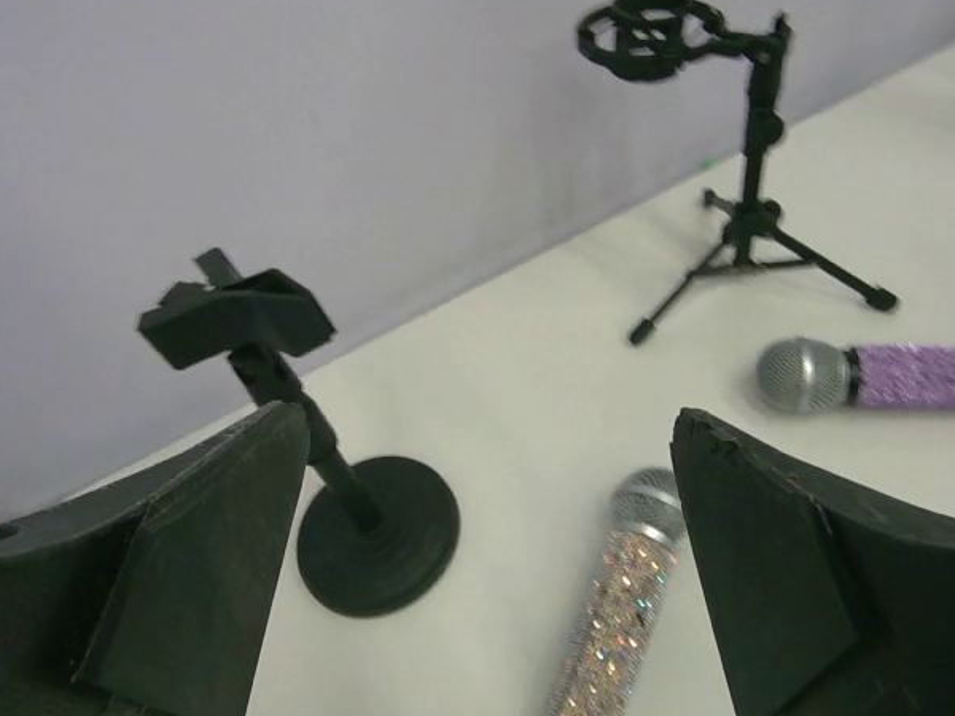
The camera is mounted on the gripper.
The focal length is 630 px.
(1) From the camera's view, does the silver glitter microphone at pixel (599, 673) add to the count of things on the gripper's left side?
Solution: no
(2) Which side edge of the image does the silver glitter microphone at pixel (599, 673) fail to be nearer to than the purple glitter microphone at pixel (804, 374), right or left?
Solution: right
